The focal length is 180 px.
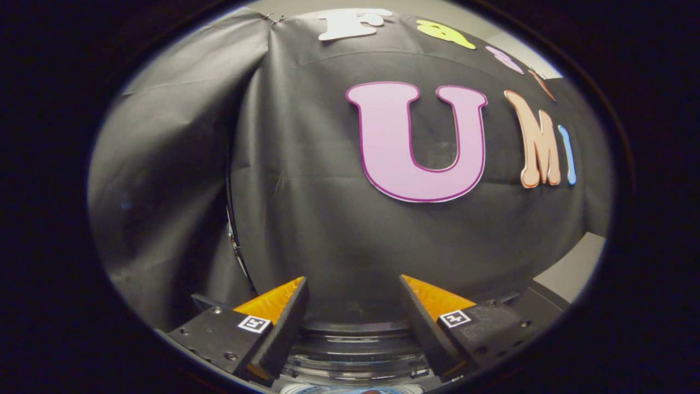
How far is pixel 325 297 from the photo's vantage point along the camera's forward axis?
38.9cm

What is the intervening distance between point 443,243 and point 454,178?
0.164 m

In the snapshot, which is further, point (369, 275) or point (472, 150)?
point (369, 275)

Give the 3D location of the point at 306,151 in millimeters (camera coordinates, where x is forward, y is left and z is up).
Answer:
(338, 97, 122)

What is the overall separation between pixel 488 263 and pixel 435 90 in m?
0.501

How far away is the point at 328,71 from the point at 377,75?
11.1 cm

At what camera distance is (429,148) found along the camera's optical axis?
0.322m

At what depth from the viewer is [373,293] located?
0.386m

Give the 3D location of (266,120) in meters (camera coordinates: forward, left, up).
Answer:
(0.287, 0.176, 0.192)

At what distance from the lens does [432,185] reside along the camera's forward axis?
0.335 m

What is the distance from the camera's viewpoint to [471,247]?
350mm

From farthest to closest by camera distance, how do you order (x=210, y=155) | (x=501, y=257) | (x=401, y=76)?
(x=501, y=257)
(x=401, y=76)
(x=210, y=155)

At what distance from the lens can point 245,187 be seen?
28.4 centimetres

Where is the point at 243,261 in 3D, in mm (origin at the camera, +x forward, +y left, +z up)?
(311, 237, -141)

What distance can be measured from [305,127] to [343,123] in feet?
0.253

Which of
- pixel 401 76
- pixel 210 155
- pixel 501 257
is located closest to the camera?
pixel 210 155

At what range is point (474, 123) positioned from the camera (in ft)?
0.928

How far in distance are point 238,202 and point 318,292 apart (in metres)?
0.299

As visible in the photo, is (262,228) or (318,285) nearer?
(262,228)

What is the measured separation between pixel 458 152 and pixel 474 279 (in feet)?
1.234

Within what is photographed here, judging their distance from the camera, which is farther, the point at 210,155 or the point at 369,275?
the point at 369,275

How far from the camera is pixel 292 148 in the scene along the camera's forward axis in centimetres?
33.2

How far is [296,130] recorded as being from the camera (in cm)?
32.6
